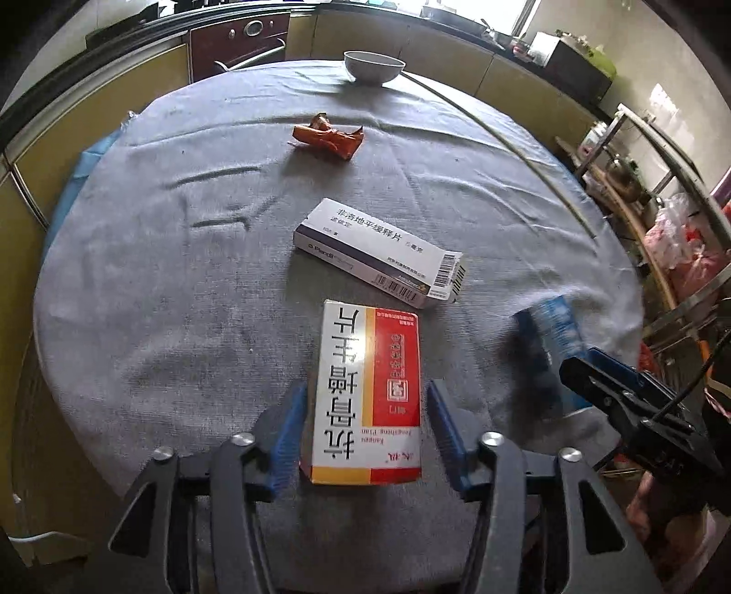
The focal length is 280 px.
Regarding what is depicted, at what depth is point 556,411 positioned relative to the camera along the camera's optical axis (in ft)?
0.56

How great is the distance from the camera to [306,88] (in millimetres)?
341

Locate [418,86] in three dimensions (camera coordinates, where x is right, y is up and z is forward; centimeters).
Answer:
(11.4, 48.6, 44.6)

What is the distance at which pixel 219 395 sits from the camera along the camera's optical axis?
0.14 m

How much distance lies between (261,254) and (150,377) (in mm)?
113

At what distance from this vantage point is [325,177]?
236 mm

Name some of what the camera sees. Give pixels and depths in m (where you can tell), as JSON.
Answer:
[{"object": "barcode", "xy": [397, 288], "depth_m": 0.186}, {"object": "grey cloth", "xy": [160, 274], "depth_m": 0.163}, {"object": "white bowl", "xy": [373, 66]}, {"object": "crumpled orange wrapper", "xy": [329, 137], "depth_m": 0.236}]

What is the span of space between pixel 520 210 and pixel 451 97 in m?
0.37

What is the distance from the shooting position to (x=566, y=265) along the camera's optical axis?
26.1cm

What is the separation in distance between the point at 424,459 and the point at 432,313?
0.10m

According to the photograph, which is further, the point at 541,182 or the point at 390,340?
the point at 541,182

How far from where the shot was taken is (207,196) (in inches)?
7.93

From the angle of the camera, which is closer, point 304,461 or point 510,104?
point 304,461

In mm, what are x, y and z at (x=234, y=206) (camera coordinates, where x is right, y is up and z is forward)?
(-108, 89, 202)

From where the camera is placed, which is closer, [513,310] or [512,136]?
[513,310]

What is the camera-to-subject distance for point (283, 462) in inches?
2.95

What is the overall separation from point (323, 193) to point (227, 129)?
0.18 metres

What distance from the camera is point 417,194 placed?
25.0cm
